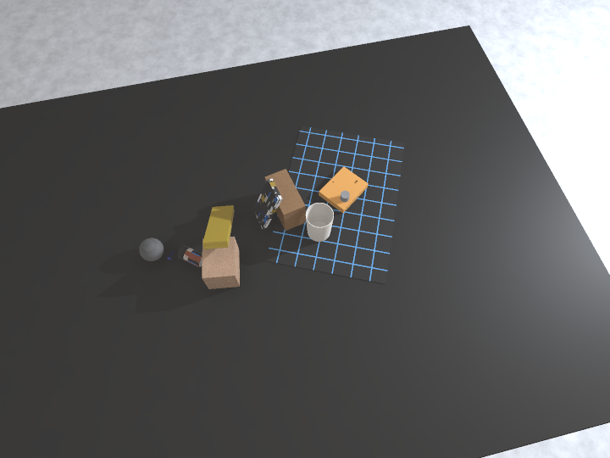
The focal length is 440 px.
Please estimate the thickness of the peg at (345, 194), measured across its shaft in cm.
2.3
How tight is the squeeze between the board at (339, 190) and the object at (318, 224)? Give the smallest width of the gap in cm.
5.0
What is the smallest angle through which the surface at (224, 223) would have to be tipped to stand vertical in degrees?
54
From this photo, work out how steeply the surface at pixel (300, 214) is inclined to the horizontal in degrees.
90
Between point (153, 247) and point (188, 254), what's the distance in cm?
8.2
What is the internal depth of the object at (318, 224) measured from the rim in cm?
8.8
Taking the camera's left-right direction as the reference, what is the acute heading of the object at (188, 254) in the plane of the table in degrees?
26
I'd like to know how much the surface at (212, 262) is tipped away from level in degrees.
0
